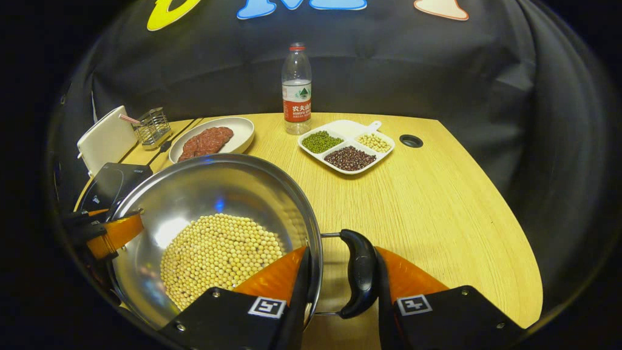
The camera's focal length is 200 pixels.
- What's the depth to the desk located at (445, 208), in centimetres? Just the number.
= 23.7
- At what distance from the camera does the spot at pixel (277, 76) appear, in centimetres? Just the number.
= 46.8
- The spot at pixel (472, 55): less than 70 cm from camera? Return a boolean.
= true
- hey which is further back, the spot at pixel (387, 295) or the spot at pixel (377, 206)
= spot at pixel (377, 206)
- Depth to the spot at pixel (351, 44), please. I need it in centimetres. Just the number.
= 38.2
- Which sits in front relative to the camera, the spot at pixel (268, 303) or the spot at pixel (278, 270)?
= spot at pixel (268, 303)
